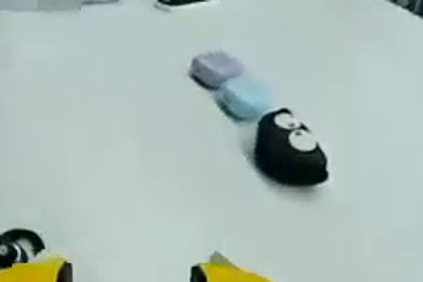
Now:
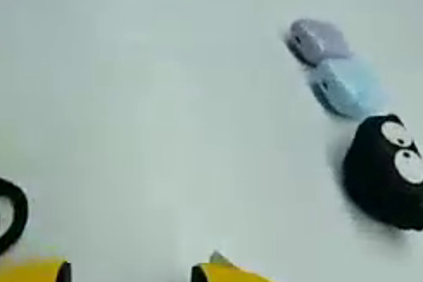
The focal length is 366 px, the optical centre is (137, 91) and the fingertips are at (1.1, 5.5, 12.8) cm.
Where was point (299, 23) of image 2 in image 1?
[198, 58]
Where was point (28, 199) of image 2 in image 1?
[40, 237]
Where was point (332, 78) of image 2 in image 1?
[231, 94]
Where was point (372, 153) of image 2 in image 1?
[271, 139]
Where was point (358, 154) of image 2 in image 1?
[262, 143]
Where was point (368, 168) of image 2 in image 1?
[272, 150]
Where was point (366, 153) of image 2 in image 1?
[268, 140]
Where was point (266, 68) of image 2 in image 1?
[175, 101]
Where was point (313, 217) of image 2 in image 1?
[240, 195]
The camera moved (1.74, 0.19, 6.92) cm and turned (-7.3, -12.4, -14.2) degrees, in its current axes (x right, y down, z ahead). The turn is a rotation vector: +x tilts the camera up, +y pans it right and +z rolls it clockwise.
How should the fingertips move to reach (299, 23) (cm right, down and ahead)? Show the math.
Same point in image 1: (198, 58)
Lens distortion: too large to triangulate
Depth by eye ≈ 27.8 cm
Right of the camera ≈ 13.4 cm
Down from the camera ≈ -5.6 cm
From the fingertips = (right, down, depth) - fingertips = (13.4, -5.6, 27.8) - (1.1, 5.5, 12.8) = (12.3, -11.1, 15.0) cm
Between the fingers? no
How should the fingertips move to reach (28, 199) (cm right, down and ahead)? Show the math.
Same point in image 1: (40, 237)
Lens distortion: too large to triangulate
Depth by eye ≈ 14.9 cm
Right of the camera ≈ -4.7 cm
Down from the camera ≈ 4.7 cm
From the fingertips = (right, down, depth) - fingertips = (-4.7, 4.7, 14.9) - (1.1, 5.5, 12.8) = (-5.8, -0.8, 2.1) cm
Between the fingers? no
